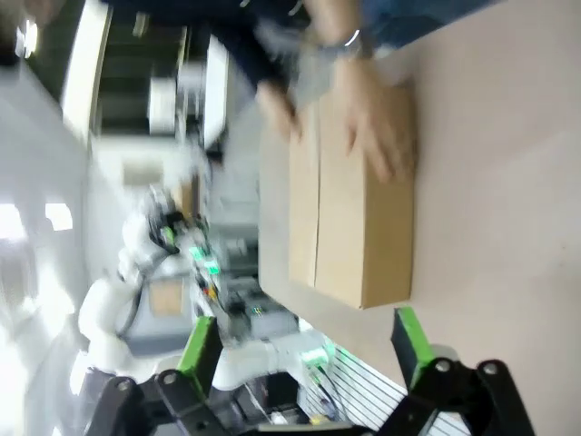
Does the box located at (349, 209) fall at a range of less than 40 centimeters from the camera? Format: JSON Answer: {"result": false}
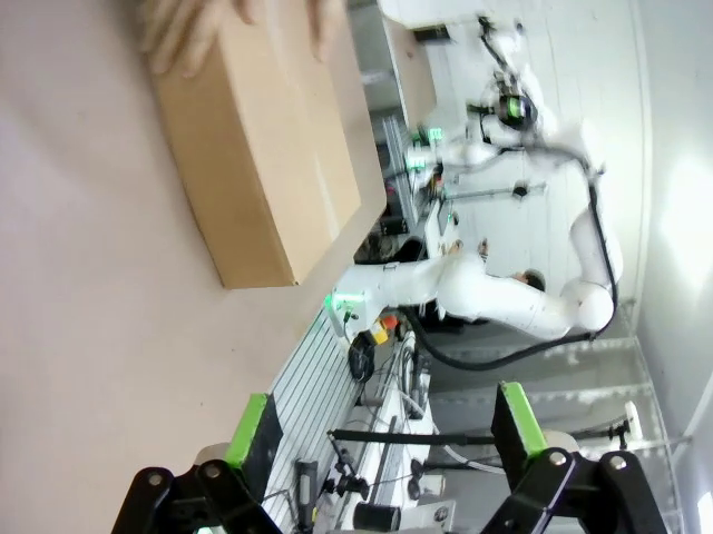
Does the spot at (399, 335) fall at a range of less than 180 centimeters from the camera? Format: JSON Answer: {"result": true}
